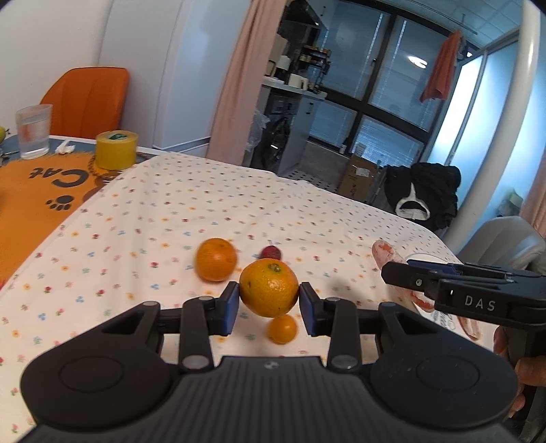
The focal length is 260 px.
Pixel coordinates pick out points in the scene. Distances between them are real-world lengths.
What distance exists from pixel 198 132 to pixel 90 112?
1.630ft

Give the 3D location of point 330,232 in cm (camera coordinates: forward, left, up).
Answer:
(38.0, -9.2, -0.6)

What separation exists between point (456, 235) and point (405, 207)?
1.166 ft

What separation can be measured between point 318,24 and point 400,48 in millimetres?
918

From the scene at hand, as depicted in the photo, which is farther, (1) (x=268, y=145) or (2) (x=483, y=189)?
(1) (x=268, y=145)

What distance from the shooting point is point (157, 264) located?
9.30 inches

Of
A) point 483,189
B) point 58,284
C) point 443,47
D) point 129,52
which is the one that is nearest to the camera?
point 58,284

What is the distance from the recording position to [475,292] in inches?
4.16

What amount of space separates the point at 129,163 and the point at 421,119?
2.774 metres

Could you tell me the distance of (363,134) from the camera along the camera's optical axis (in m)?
2.537

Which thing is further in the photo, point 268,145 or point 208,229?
point 268,145

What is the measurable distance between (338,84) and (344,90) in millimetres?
94

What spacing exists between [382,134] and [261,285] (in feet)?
9.237

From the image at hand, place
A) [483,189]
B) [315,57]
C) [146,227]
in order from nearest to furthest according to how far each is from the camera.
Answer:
[146,227] < [483,189] < [315,57]

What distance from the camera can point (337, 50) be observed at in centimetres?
226.5

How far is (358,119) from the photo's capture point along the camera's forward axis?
8.104 feet

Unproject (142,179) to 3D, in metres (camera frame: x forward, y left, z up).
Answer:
(0.328, 0.185, 0.070)

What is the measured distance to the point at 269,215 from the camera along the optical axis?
14.46 inches

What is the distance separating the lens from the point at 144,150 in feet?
1.519

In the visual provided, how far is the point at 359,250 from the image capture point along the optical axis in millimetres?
365

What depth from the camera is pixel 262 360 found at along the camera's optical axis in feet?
0.198

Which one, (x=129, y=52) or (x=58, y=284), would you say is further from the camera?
(x=129, y=52)

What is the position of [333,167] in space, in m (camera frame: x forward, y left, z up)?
(2.682, -0.698, 0.670)
